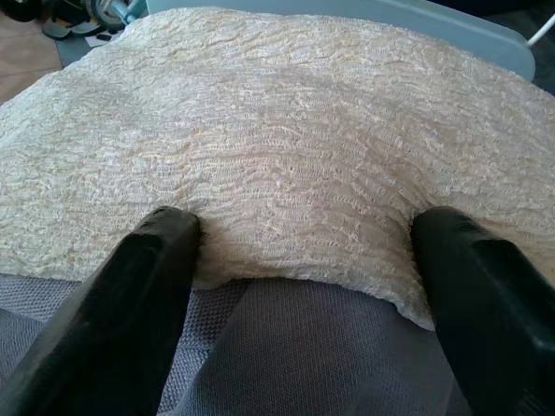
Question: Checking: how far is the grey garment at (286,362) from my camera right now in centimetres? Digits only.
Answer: 8.8

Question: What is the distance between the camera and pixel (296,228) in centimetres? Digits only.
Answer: 9.0

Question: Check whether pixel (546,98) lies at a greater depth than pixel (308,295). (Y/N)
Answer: Y

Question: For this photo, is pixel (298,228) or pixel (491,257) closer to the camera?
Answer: pixel (491,257)

